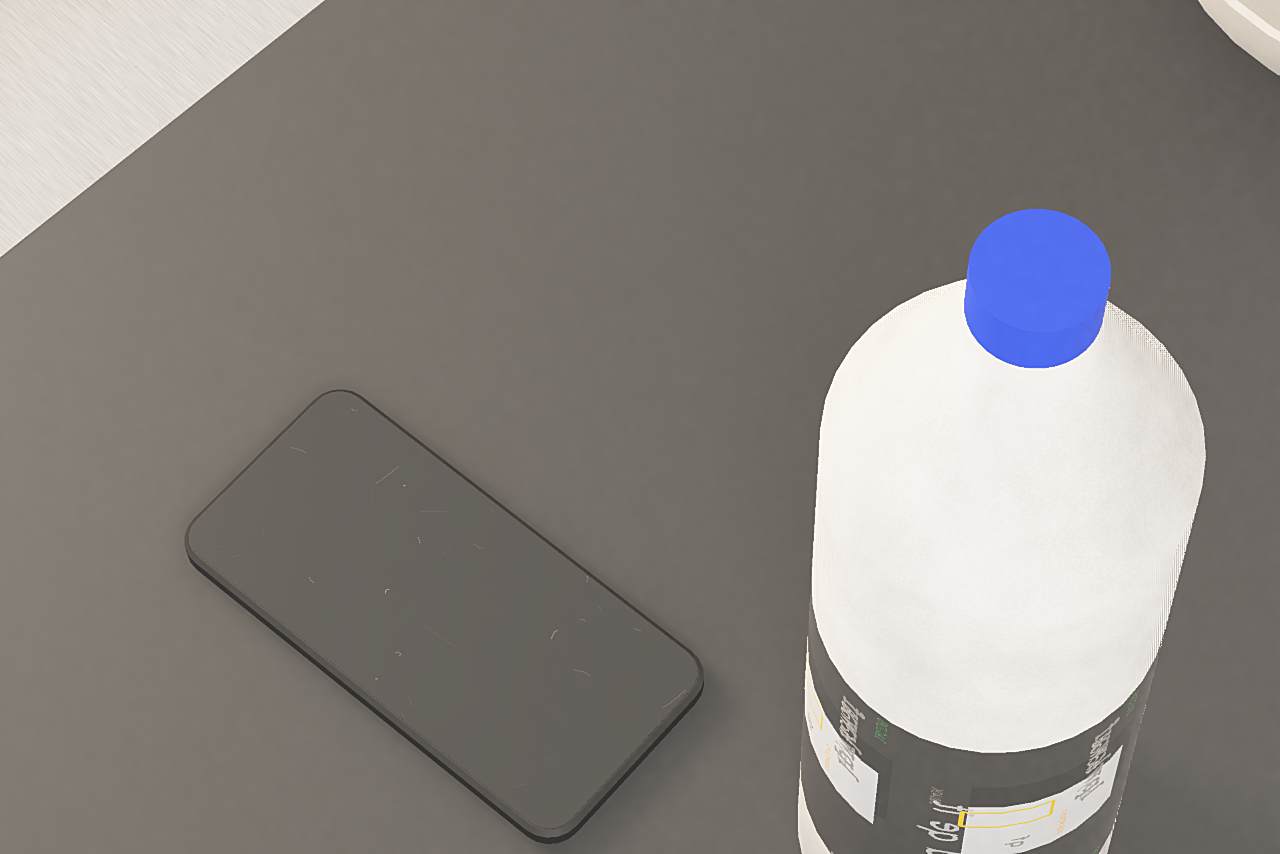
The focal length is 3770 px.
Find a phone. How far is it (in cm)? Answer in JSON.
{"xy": [445, 615], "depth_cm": 109.1}
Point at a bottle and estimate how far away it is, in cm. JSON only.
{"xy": [993, 558], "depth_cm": 83.3}
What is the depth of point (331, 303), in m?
1.15
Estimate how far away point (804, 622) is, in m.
1.10
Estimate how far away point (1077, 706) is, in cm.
89.5
